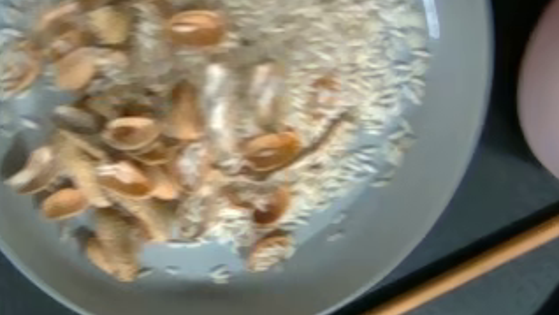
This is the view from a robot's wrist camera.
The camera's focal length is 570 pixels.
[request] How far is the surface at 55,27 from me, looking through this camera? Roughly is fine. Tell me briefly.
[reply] Approximately 0.18 meters.
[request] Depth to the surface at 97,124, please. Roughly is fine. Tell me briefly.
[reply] The depth is 0.19 meters.
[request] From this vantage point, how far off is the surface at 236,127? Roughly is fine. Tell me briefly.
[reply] It's roughly 0.20 meters from the lens.
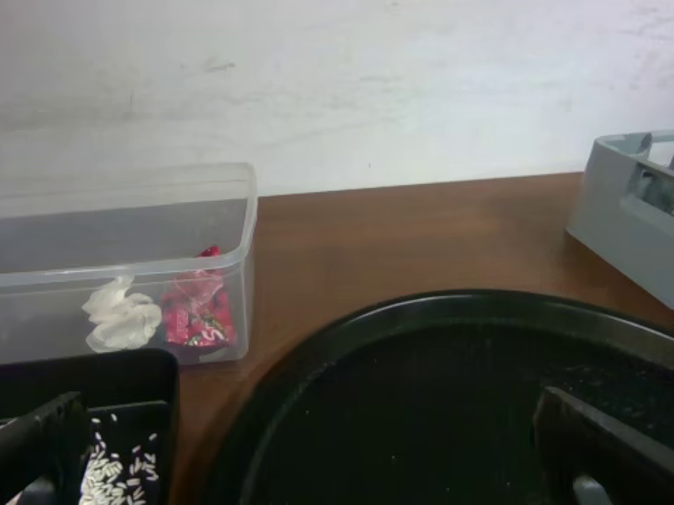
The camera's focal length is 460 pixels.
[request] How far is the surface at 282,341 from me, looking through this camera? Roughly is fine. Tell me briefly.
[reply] Approximately 0.36 meters.
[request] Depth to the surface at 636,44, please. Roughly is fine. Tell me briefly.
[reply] The depth is 0.59 meters.
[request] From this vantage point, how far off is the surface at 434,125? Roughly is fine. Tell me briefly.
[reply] It's roughly 0.60 meters from the lens.
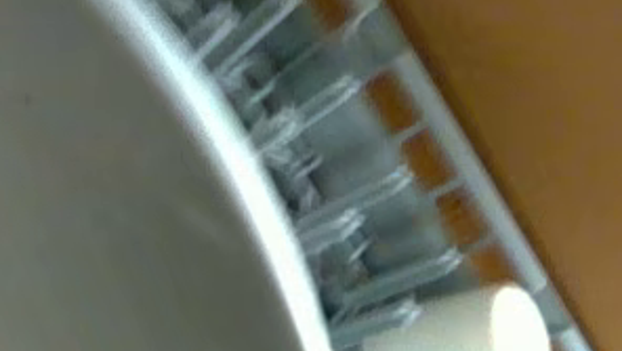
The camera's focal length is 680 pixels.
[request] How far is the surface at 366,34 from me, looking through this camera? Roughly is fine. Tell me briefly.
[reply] Approximately 0.41 meters.
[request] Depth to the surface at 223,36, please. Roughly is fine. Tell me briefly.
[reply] The depth is 0.41 meters.
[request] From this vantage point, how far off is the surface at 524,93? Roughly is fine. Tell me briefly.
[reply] It's roughly 0.49 meters from the lens.
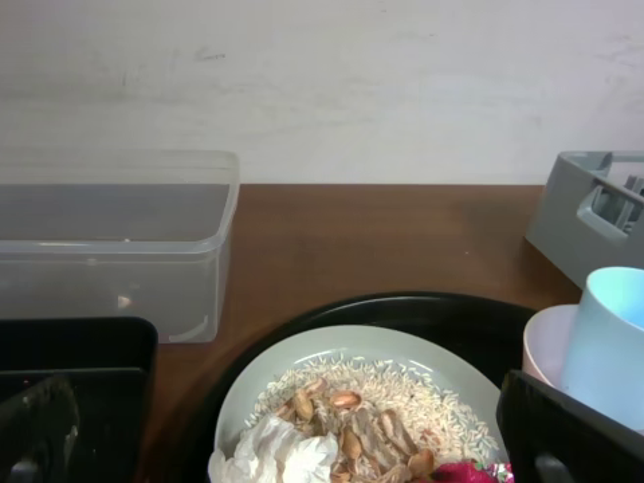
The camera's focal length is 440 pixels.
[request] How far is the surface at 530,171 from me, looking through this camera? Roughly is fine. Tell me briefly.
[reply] Approximately 0.66 meters.
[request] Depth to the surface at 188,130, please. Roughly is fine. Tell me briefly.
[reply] The depth is 0.56 meters.
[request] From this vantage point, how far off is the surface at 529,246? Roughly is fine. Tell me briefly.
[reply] It's roughly 0.51 meters from the lens.
